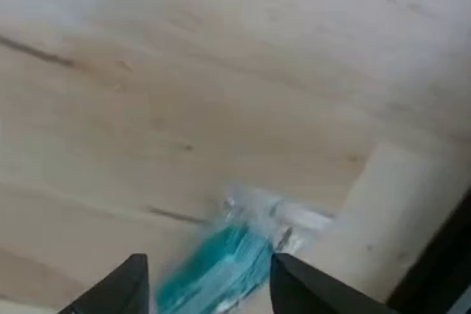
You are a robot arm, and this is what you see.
<question>Given the gripper's current pointing direction, how far ahead of the fingertips is the teal-wrapped sweet at [209, 280]?</question>
<answer>2.8cm</answer>
<question>Does the hand have to go higher or lower in its camera image to point at the teal-wrapped sweet at [209, 280]?</question>
<answer>down</answer>
